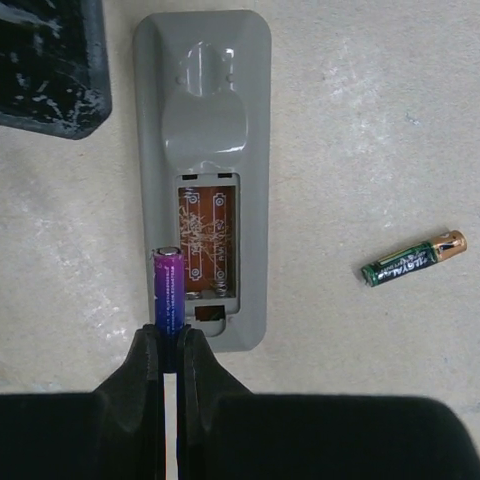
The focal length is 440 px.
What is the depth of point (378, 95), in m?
0.171
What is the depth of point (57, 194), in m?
0.179
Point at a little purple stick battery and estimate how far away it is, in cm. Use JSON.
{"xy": [169, 264], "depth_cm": 13.7}
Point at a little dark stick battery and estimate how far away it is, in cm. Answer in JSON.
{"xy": [434, 250], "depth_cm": 18.3}
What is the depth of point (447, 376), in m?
0.212
